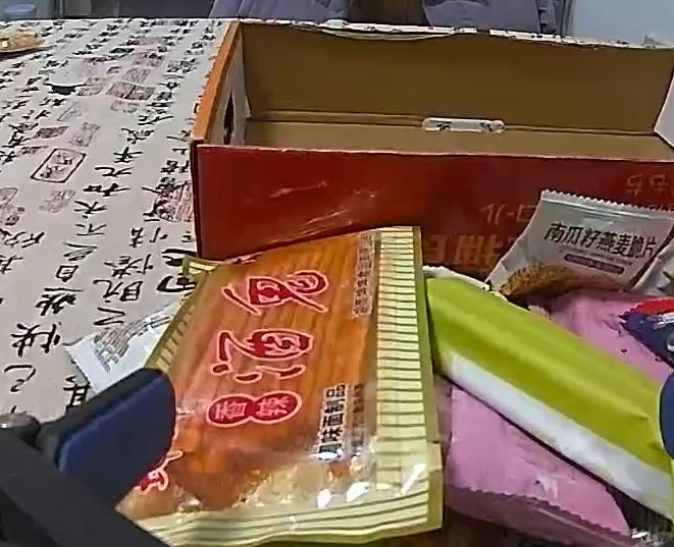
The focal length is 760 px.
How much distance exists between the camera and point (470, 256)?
322 millimetres

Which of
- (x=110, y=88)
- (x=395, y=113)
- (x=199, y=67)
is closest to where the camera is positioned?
(x=395, y=113)

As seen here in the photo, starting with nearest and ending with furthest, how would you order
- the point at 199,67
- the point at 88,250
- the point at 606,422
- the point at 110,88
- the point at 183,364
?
the point at 606,422 → the point at 183,364 → the point at 88,250 → the point at 110,88 → the point at 199,67

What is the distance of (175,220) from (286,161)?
0.114 meters

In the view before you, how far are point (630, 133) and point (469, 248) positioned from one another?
28.6 cm

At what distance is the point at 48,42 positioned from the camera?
0.693m

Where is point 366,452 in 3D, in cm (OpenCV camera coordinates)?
(0.6, 4.3, 17.7)

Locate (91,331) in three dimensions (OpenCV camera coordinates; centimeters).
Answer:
(-10.1, 2.5, 30.2)

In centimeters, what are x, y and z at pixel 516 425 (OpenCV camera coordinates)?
(5.1, 4.5, 21.4)

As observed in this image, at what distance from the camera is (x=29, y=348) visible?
0.943 ft

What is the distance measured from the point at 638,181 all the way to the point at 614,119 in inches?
9.78

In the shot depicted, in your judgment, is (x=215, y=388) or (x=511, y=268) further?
(x=511, y=268)

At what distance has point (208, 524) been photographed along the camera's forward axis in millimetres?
164

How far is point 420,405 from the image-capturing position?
18.9 cm

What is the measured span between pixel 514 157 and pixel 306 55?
241 millimetres

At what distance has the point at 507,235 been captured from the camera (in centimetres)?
31.7

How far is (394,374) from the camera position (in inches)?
7.99

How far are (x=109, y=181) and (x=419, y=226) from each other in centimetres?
20.3

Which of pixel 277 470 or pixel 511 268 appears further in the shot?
pixel 511 268

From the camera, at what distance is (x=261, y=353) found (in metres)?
0.223

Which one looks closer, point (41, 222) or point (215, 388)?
point (215, 388)

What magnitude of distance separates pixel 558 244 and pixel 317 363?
0.117 meters

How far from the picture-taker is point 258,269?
0.884ft
